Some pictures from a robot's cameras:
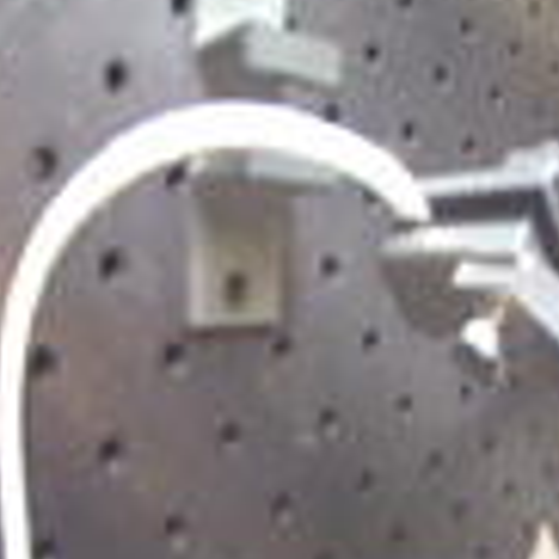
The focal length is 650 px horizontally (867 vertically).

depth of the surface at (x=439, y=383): 218mm.
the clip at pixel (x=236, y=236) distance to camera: 161mm.
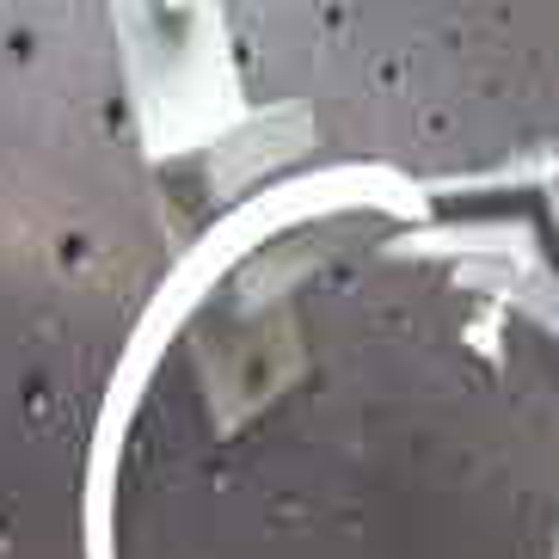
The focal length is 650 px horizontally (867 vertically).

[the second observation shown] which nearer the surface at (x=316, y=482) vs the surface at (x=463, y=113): The surface at (x=316, y=482).
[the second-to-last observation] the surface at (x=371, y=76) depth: 194mm.
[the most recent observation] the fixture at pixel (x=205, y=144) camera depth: 121mm.
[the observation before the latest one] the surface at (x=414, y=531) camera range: 213mm.
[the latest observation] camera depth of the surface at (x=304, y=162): 164mm.
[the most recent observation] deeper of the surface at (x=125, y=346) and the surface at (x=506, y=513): The surface at (x=506, y=513).
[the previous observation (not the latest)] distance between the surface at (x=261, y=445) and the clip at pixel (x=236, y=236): 43mm.
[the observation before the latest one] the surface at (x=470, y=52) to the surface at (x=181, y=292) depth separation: 70mm.
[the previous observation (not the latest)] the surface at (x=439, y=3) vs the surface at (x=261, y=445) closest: The surface at (x=261, y=445).
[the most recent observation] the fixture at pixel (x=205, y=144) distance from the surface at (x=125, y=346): 38mm.
